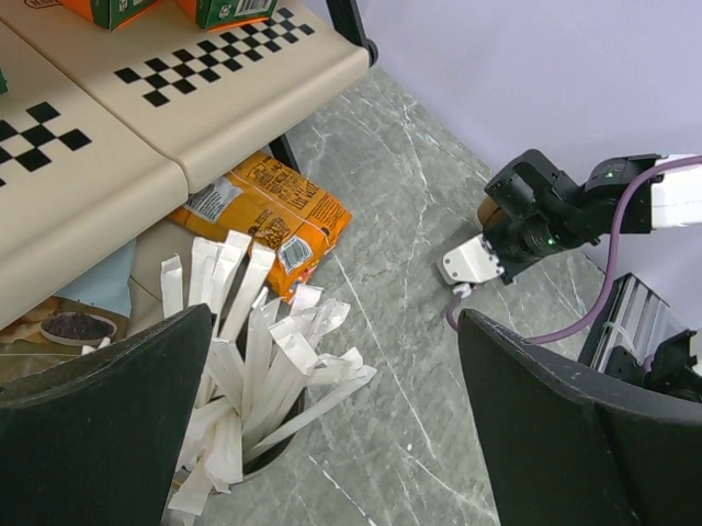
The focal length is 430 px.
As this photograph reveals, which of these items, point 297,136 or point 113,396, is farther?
point 297,136

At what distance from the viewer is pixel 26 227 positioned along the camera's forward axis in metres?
0.206

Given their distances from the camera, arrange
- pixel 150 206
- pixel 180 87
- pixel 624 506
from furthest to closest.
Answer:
pixel 180 87 → pixel 150 206 → pixel 624 506

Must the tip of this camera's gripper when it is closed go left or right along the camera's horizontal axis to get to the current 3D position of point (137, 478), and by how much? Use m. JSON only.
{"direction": "left", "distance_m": 0.044}

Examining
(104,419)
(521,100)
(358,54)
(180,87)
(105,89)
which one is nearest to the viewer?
(104,419)

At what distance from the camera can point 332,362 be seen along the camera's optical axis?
0.270 metres

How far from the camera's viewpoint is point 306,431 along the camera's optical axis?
0.434 meters

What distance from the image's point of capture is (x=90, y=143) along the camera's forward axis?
0.242 meters

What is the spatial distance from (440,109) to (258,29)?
56.4cm

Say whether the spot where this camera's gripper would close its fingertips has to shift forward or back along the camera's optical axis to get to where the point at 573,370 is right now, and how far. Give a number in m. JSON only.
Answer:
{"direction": "back", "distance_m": 0.059}

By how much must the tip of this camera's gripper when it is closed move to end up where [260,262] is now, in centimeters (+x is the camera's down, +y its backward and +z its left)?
(-2.0, -12.1, 5.0)

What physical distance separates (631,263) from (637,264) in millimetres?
10

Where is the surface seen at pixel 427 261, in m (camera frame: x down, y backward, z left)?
(-0.006, -0.614, -0.111)

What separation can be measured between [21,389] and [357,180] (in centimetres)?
59.1

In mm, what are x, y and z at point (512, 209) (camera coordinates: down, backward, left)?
(-64, -489, -187)

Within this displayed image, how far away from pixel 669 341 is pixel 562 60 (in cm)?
45.2

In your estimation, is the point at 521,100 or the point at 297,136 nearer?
the point at 297,136

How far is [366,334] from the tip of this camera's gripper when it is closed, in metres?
0.373

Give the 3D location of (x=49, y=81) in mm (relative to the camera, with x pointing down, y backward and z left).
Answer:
(-109, -251, 178)

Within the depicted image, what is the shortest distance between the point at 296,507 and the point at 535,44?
29.26 inches

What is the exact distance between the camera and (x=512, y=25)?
2.280 ft

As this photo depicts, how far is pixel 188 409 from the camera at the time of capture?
13.0 centimetres

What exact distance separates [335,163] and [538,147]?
392 mm

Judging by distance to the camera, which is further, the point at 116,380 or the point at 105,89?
the point at 105,89

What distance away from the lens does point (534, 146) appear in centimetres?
77.7

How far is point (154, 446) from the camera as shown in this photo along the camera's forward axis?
0.355 ft

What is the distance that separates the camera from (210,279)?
0.844ft
